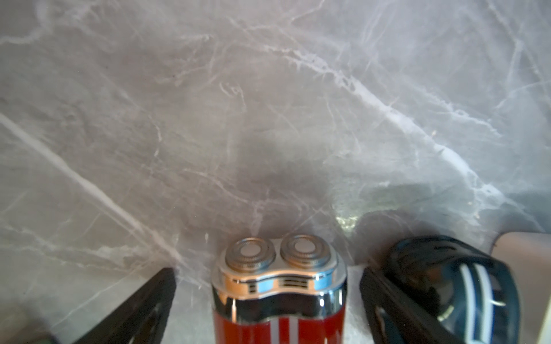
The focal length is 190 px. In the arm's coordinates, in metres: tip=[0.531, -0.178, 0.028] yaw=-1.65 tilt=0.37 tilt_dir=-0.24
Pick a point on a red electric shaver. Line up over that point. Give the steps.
Red electric shaver: at (279, 285)
Spot straight below the gripper: (269, 278)
Offset right in the image ≈ 0.002 m
Offset up in the image ≈ 0.013 m, after correcting for the viewing angle (in raw pixels, the point is below the landing spot)
Image right, in the arm's axes = (cos(yaw), sin(yaw)) = (cos(-1.65), sin(-1.65)) = (-0.079, -0.997)
Image up, in the arm's axes = (-sin(yaw), cos(yaw)) = (0.997, -0.079)
Move = offset right × image right + offset up × image up = 0.002 × (-0.079, -0.997) + 0.013 × (0.997, -0.079) = (0.013, -0.003) m
New position = tip + move = (0.531, -0.178) + (0.013, -0.003) = (0.544, -0.181) m
Length of the move = √(0.013² + (-0.003)²) = 0.013 m
Already lined up (within 0.02 m)? 0.013 < 0.02, so yes
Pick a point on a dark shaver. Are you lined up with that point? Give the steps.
Dark shaver: at (447, 285)
Spot straight below the gripper: (269, 278)
Offset right in the image ≈ 0.067 m
Offset up in the image ≈ 0.009 m, after correcting for the viewing angle (in raw pixels, the point is below the landing spot)
Image right, in the arm's axes = (cos(yaw), sin(yaw)) = (cos(-1.65), sin(-1.65)) = (-0.079, -0.997)
Image up, in the arm's axes = (-sin(yaw), cos(yaw)) = (0.997, -0.079)
Move = offset right × image right + offset up × image up = 0.067 × (-0.079, -0.997) + 0.009 × (0.997, -0.079) = (0.004, -0.068) m
New position = tip + move = (0.531, -0.178) + (0.004, -0.068) = (0.535, -0.246) m
Length of the move = √(0.004² + (-0.068)²) = 0.068 m
Lined up (within 0.02 m)? 0.068 ≥ 0.02, so no
